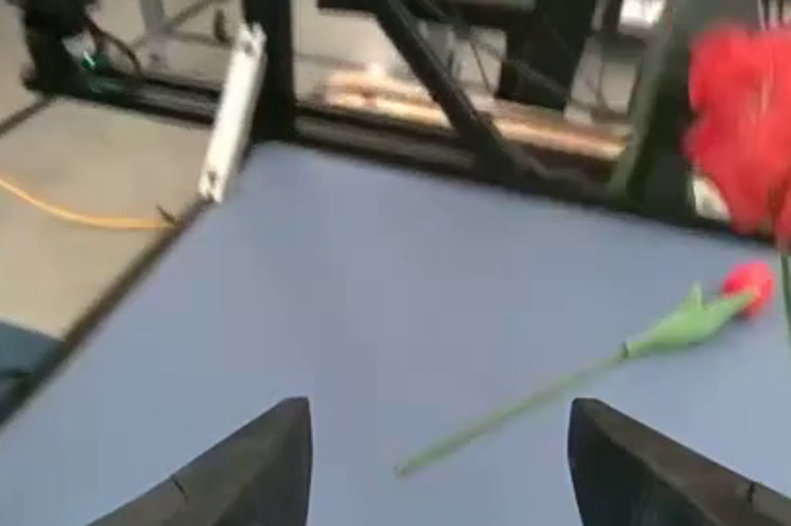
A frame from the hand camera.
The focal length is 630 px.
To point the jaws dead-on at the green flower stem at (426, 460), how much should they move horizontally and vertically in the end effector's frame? You'd move 1.3 centimeters right and 14.5 centimeters down.
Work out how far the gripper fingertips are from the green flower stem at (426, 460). The gap is 25.6 centimeters.
